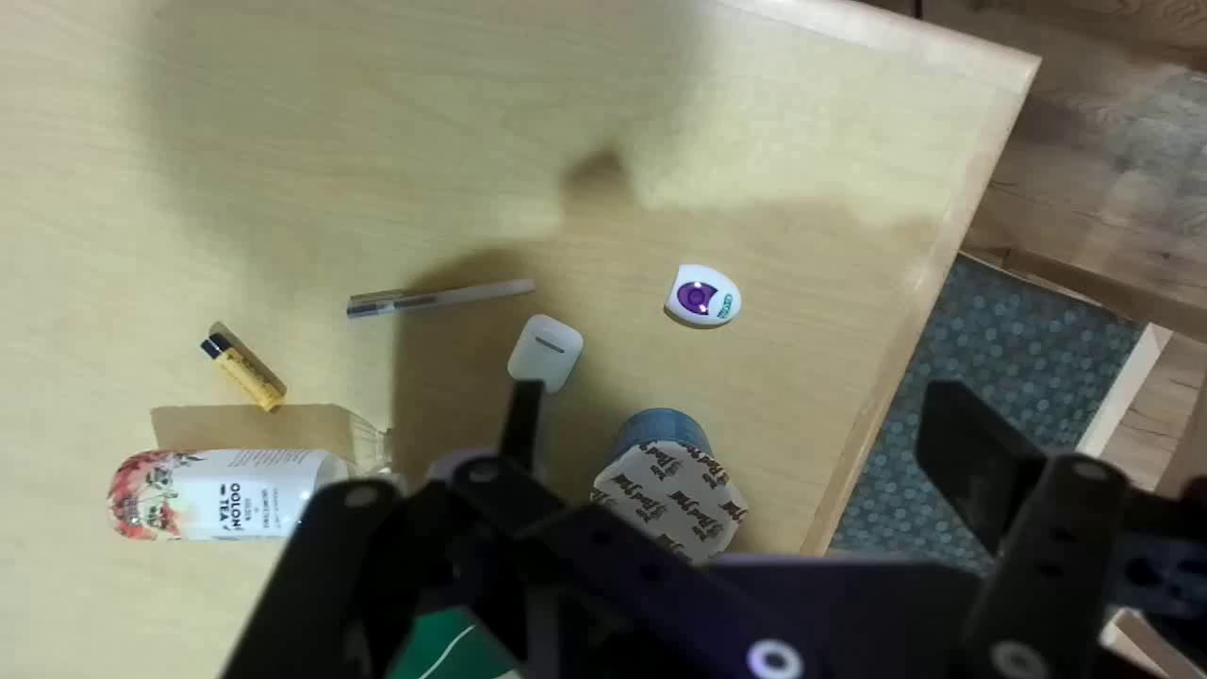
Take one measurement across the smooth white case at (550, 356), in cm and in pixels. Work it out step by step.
True size ≈ 4.3 cm
Edges: (518, 341), (572, 367)
Size in pixels = √((572 − 518)² + (367 − 341)²) = 60 px
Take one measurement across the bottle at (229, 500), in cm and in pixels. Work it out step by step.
True size ≈ 6.0 cm
Edges: (229, 449), (229, 538)
Size in pixels = 538 − 449 = 89 px
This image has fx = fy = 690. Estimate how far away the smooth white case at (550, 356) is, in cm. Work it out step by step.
Depth = focal length × true size ÷ size in pixels = 690 × 4.3 ÷ 60 = 49.5 cm
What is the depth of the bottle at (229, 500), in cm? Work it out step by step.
Depth = focal length × true size ÷ size in pixels = 690 × 6.0 ÷ 89 = 46.5 cm
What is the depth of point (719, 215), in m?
0.465
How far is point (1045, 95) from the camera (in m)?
1.031
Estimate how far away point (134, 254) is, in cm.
51.3
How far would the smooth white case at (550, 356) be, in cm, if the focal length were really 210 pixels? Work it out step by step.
Depth = focal length × true size ÷ size in pixels = 210 × 4.3 ÷ 60 = 15.1 cm
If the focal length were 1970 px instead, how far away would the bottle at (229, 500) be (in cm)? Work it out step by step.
Depth = focal length × true size ÷ size in pixels = 1970 × 6.0 ÷ 89 = 132.8 cm
